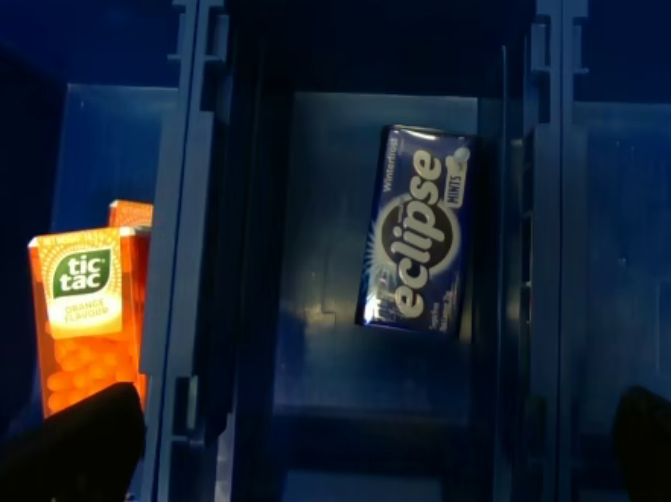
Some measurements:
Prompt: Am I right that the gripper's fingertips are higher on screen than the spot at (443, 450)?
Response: Yes.

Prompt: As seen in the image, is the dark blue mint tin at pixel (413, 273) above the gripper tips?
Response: Yes.

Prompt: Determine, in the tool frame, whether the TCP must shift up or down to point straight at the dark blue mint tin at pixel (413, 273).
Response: In the end effector's frame, pointing straight at the dark blue mint tin at pixel (413, 273) requires the gripper to move down.

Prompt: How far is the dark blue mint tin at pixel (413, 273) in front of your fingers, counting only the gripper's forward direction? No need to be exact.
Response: 8 cm ahead.

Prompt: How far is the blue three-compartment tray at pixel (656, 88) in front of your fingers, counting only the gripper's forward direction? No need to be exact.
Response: 13 cm ahead.

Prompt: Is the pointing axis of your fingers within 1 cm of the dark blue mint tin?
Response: No.

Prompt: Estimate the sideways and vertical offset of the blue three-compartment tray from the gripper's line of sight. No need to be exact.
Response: 11 cm to the right and 3 cm up in the gripper frame.

